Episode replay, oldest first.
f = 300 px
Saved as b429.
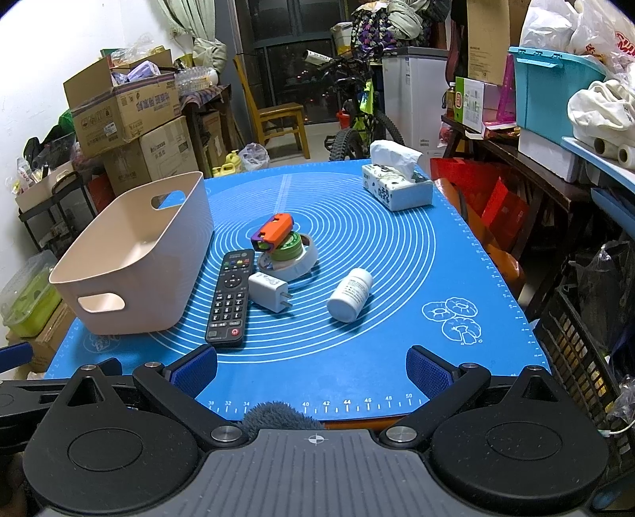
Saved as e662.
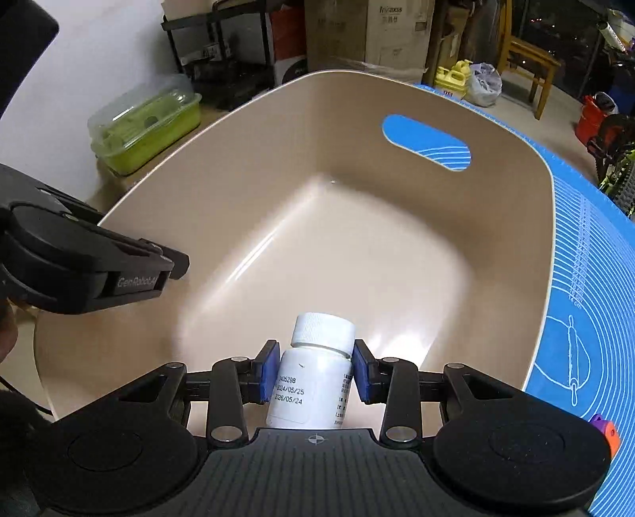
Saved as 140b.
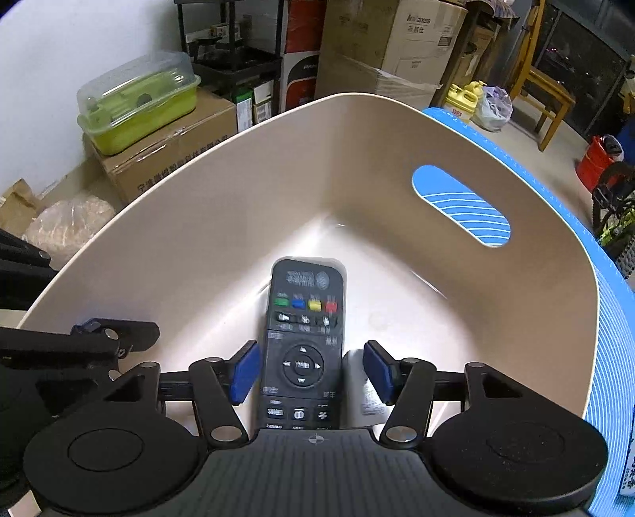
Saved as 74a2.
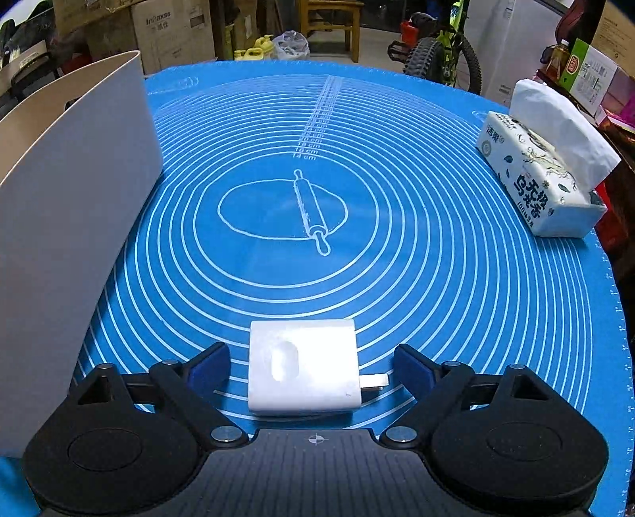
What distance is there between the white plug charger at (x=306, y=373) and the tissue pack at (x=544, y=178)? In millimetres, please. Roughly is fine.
240 mm
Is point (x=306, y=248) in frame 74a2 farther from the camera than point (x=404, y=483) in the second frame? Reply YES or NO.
YES
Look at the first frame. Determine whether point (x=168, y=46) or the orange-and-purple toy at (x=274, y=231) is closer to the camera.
The orange-and-purple toy at (x=274, y=231)
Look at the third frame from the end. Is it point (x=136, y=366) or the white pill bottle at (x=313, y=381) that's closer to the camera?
The white pill bottle at (x=313, y=381)
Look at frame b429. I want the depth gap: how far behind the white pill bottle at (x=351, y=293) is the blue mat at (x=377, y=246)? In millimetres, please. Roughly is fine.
124 mm
